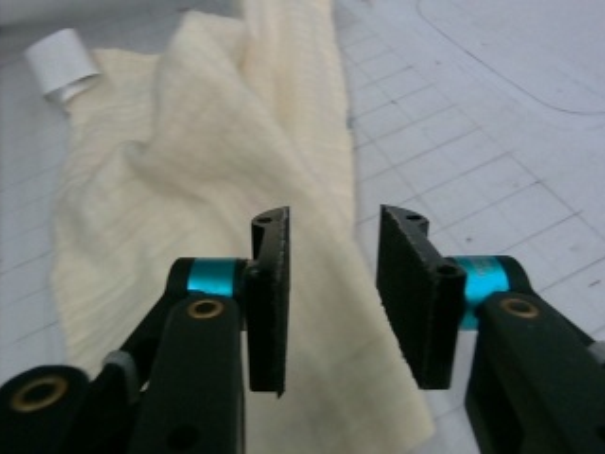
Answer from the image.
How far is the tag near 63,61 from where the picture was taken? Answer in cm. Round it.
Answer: About 25 centimetres from the camera.
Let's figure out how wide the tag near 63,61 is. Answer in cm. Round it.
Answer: Maybe 4 centimetres.
